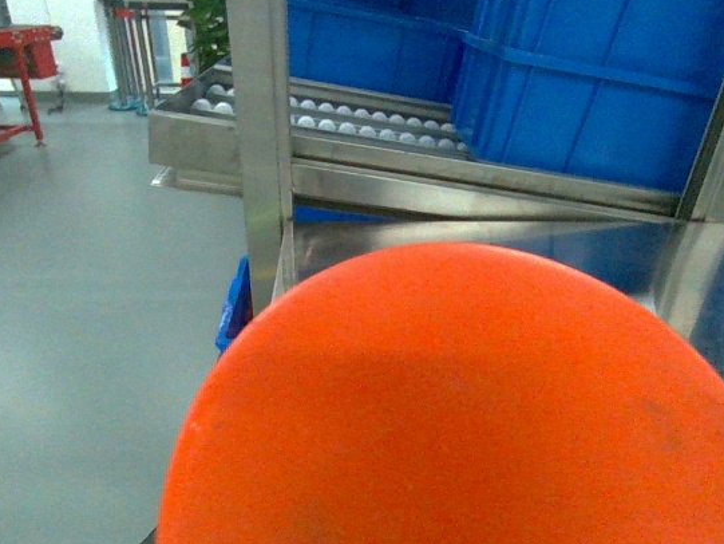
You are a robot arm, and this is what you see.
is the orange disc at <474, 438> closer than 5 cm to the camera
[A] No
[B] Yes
[A] No

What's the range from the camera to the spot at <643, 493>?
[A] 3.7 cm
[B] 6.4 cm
[B] 6.4 cm

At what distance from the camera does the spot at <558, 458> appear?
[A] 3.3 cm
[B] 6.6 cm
[B] 6.6 cm

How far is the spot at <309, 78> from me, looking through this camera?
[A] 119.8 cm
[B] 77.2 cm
[A] 119.8 cm

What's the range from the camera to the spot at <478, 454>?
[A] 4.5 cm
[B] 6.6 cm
[B] 6.6 cm

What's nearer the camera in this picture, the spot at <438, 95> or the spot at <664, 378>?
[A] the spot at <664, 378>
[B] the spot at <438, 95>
[A] the spot at <664, 378>

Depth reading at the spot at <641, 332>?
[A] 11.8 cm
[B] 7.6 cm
[B] 7.6 cm

